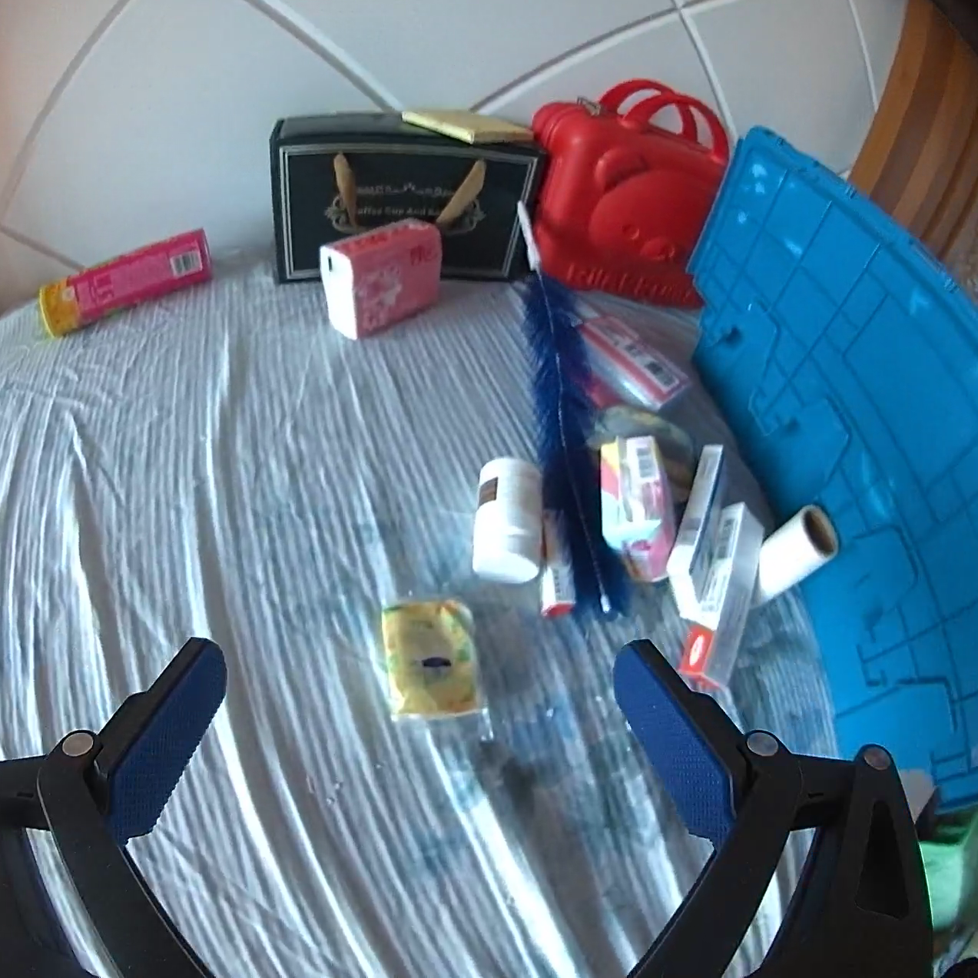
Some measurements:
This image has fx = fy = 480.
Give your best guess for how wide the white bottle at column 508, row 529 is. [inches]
Looks like 1.9 inches.

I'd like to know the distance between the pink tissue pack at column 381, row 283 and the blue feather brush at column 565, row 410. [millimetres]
It comes to 203 millimetres.

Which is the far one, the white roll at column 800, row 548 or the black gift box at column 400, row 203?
The black gift box is farther.

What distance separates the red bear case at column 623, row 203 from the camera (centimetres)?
The red bear case at column 623, row 203 sits about 40.1 centimetres away.

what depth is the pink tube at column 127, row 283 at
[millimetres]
I'd estimate 408 millimetres.

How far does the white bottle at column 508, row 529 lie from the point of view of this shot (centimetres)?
About 29.8 centimetres from the camera.

